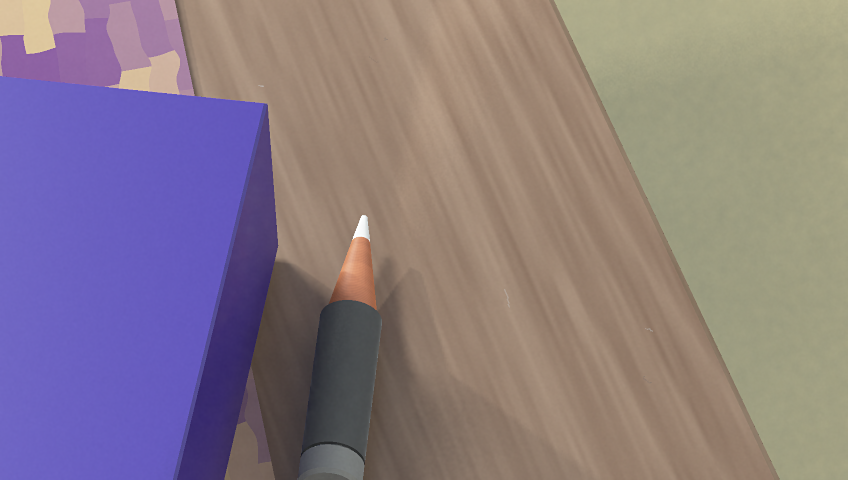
Input: Need depth of the marker at (343, 372) from the camera. Tell me briefly.
Output: It's 37 inches away.
Input: For the spot at (749, 372) and the spot at (73, 64), which is farther from the camera? Tell me briefly.
Output: The spot at (749, 372) sits farther back.
Input: Distance of the spot at (186, 391) from camera < 20 inches? Answer yes or no.
Output: No
